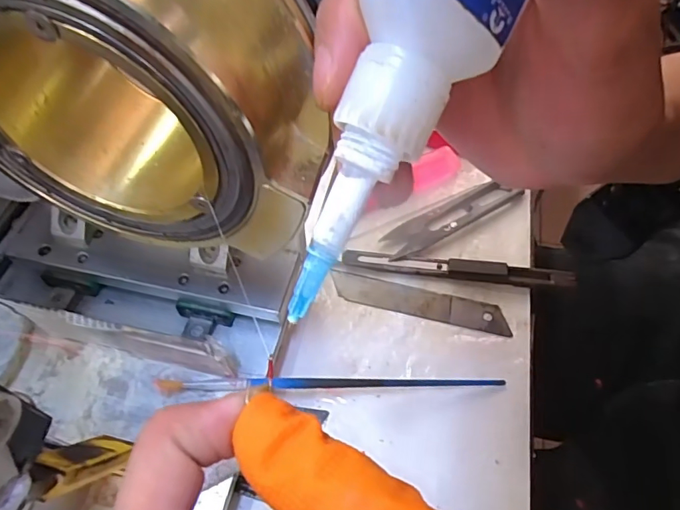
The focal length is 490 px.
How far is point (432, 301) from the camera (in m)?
0.268
